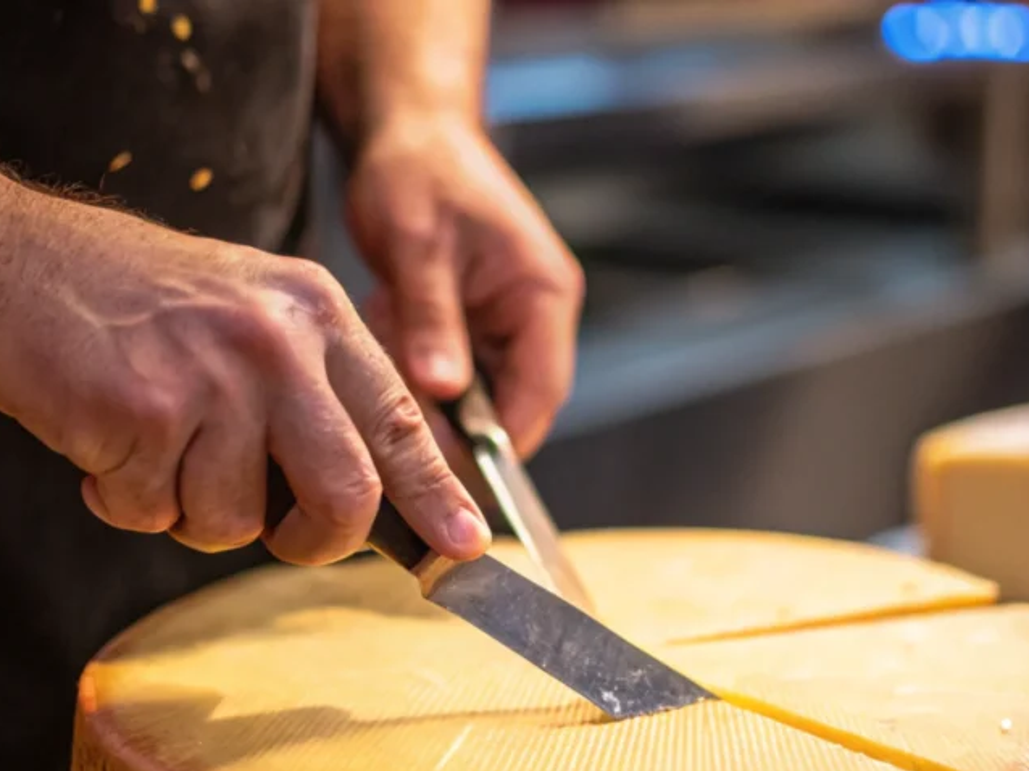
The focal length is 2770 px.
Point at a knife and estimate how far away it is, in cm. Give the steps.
Position in the image: (521, 616)
Endpoints: (268, 478), (710, 699)
Size in the image = √((710 − 268)² + (699 − 478)²) = 494 px
True size ≈ 15.5 cm
Distance from the camera = focal length × true size / size in the image = 2770 × 15.5 / 494 = 86.9 cm
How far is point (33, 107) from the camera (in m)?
0.961
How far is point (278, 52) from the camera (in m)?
1.027
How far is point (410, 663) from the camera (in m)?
0.911
